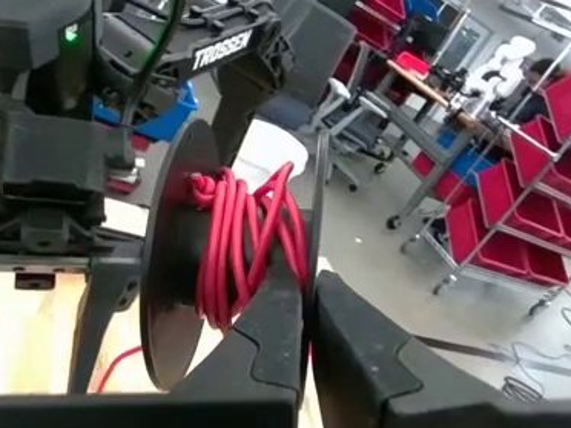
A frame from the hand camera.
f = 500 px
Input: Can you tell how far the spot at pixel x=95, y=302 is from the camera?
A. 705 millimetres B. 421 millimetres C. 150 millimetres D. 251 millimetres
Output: D.
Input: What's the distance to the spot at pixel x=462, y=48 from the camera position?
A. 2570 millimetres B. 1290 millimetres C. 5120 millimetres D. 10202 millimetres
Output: C.
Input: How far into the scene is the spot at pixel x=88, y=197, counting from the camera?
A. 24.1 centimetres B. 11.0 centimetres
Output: A.
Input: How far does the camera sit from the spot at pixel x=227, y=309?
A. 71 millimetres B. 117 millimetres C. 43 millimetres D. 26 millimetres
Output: B.
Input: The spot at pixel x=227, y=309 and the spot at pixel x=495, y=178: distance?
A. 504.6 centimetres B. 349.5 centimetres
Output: B.
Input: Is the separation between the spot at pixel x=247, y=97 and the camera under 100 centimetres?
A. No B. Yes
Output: B.
